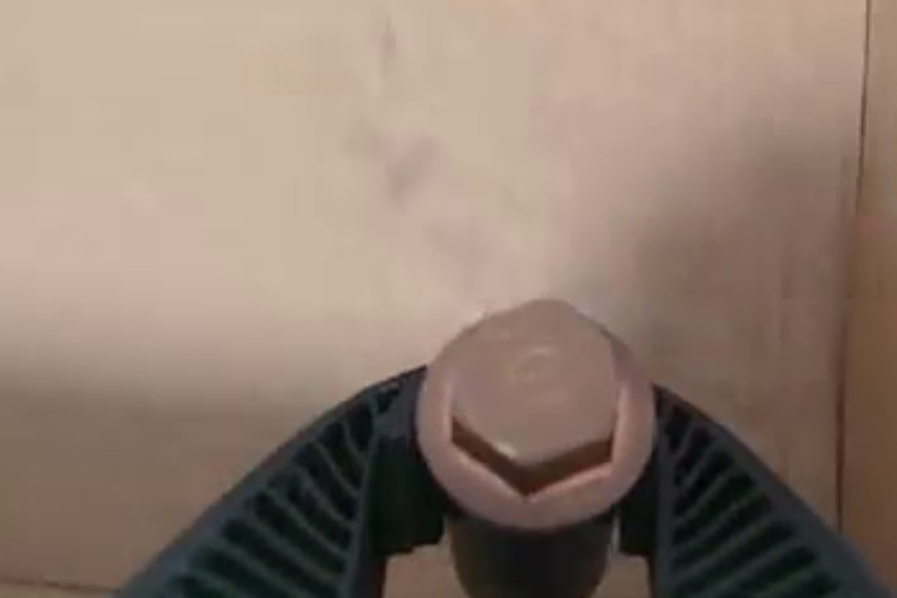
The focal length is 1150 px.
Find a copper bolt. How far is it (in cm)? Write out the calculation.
Pixel: (532, 407)
Edges: (454, 339), (617, 502)
Apparent span = √((617 − 454)² + (502 − 339)²) = 231 px
Actual span ≈ 2.2 cm
Depth = focal length × actual span ÷ apparent span = 1150 × 2.2 ÷ 231 = 11.0 cm
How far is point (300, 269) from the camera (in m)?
0.178
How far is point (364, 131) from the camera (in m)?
0.182
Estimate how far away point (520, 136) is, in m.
0.181
